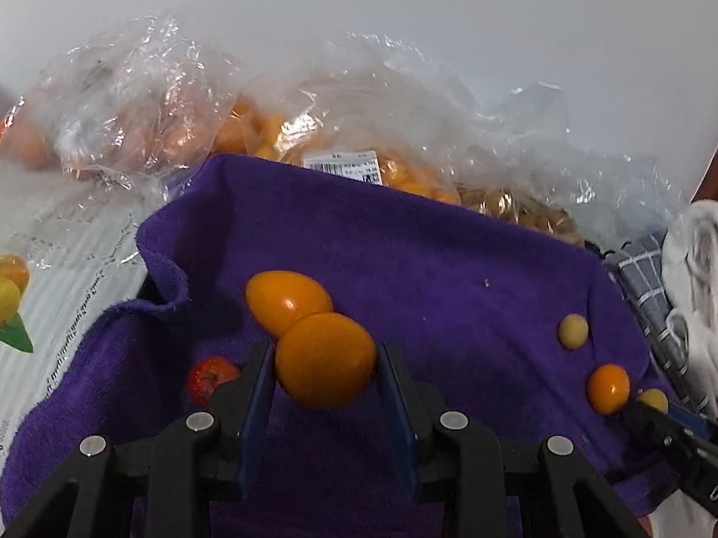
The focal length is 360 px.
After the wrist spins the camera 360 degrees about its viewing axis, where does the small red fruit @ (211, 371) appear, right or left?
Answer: left
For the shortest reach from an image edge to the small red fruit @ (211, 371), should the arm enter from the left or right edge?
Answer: left
